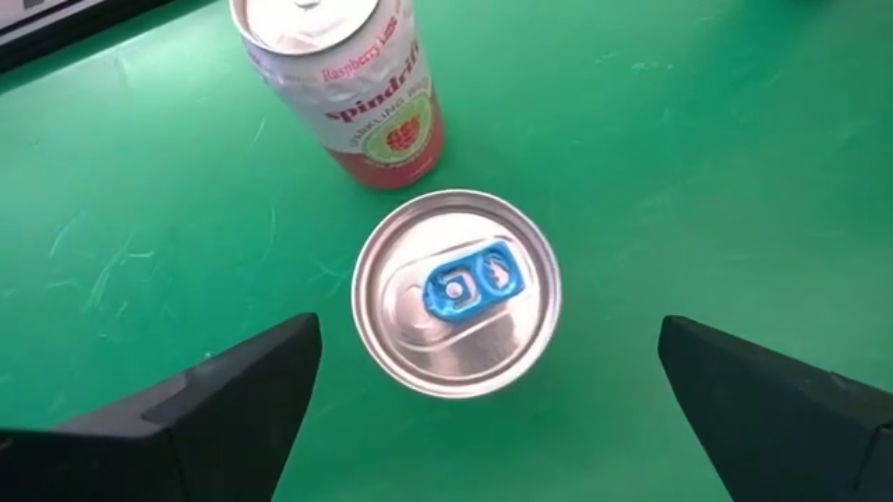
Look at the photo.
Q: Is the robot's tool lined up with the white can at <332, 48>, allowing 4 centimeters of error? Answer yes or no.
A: No.
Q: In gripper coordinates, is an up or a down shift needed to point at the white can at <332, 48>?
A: Up.
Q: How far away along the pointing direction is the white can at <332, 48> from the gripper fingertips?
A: 6.8 centimeters.
